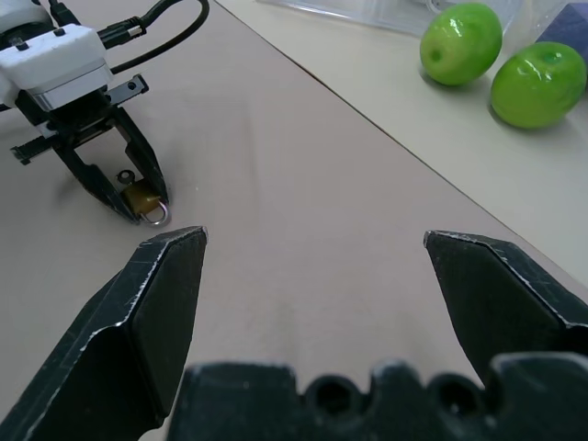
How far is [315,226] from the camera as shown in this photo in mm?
271

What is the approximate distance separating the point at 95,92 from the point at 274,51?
0.23m

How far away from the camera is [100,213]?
0.26m

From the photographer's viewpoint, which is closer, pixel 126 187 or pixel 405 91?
pixel 126 187

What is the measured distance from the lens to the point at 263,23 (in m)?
0.44

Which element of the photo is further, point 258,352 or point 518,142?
point 518,142

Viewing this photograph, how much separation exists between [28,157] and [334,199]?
0.21 m

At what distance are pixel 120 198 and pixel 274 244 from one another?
112 millimetres

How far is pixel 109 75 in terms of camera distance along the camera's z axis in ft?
0.68

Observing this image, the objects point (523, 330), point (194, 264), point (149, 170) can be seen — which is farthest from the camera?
point (149, 170)

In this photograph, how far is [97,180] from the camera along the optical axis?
244 millimetres

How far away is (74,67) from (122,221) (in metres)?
0.11

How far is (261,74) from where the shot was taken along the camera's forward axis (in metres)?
0.38

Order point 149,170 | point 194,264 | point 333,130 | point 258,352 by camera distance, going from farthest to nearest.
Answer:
point 333,130 > point 149,170 > point 258,352 > point 194,264

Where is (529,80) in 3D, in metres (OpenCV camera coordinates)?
(0.218, -0.127, 0.328)

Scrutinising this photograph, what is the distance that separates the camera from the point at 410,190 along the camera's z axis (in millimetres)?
302

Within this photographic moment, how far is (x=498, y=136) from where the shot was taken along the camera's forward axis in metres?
0.35

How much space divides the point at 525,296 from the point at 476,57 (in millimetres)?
359

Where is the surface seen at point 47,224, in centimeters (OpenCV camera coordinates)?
(-17.1, 0.4, 25.1)

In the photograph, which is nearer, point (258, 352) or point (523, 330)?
point (523, 330)

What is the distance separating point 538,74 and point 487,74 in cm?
8.8

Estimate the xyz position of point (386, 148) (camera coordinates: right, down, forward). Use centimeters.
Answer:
(8.7, -6.5, 33.0)

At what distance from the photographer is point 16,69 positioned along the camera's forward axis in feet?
0.57
